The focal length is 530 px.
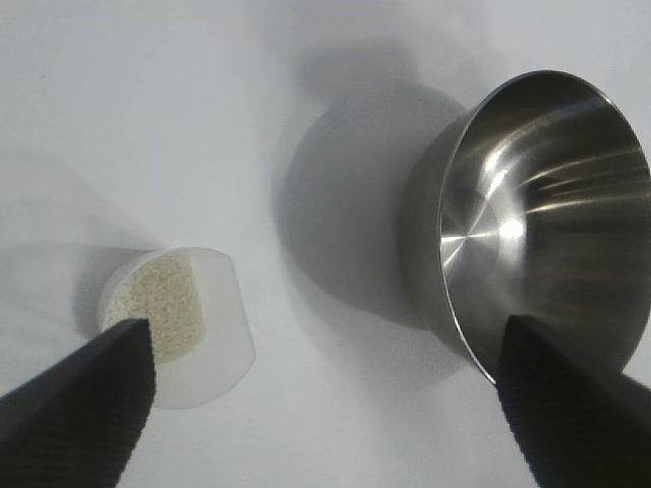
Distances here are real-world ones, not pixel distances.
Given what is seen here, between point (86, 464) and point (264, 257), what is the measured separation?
0.843ft

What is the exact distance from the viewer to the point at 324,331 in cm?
36.5

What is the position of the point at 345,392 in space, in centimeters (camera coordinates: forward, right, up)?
(37.3, 0.9, -11.5)

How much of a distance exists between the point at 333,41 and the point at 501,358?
307mm

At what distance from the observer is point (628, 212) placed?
0.370 meters

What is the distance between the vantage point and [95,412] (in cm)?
9.0

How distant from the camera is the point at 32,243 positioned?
28.1 centimetres

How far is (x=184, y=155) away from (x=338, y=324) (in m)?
0.155

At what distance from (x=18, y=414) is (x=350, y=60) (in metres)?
0.344

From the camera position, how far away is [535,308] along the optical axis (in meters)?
0.403

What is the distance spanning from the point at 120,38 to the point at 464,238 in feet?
0.894

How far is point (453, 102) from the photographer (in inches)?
16.65

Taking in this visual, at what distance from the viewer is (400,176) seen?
1.302ft

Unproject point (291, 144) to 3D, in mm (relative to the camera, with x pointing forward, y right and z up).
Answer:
(356, -27, 58)

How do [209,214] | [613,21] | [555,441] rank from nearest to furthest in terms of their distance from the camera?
1. [555,441]
2. [209,214]
3. [613,21]

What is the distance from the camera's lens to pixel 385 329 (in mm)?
391

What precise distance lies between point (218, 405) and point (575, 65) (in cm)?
42.8

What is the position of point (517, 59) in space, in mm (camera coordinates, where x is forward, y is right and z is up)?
(460, 161, 149)

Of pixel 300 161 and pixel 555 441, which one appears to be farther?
pixel 300 161

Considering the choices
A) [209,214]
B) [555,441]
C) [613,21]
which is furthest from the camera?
[613,21]

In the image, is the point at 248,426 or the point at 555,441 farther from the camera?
the point at 248,426

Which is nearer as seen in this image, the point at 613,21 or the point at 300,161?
the point at 300,161

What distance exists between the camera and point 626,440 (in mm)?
74
